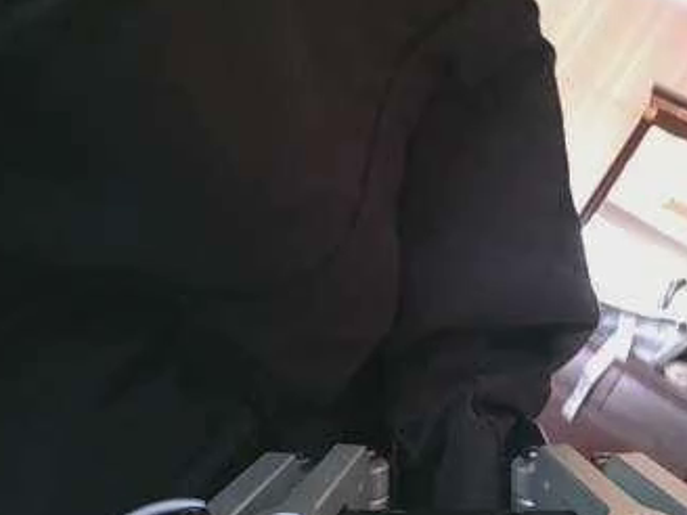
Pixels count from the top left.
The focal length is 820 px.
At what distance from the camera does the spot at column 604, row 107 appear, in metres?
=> 3.496 metres from the camera.
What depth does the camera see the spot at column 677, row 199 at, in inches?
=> That's 128.1 inches.
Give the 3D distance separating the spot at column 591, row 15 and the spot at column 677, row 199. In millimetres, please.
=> About 953 millimetres, straight-line.
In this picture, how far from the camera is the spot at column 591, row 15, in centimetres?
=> Its depth is about 360.0 centimetres.
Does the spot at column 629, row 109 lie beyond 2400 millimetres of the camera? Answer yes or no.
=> Yes.
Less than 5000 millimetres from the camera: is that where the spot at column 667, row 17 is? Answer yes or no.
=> Yes.
